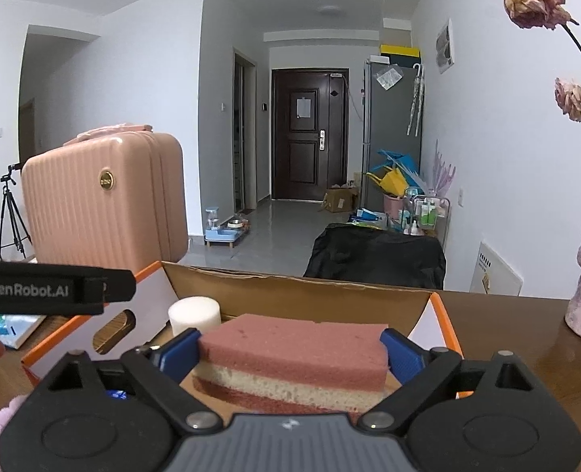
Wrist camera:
Depth to the layered sponge near (290,373), please. In m, please.
0.1 meters.
What depth does the camera see point (297,202) at, in m?
4.7 meters.
What's the distance from my viewpoint to point (198,183), in m?
2.6 meters.
Kindly provide the distance between point (416,315) and the layered sponge near (290,373). In m, please.
0.2 meters.
Compared to point (404,401), how much farther from the lens is point (416,315), in m?
0.2 meters.
Measure point (297,202) to point (286,378), straight line. In m, please.
4.6 meters.
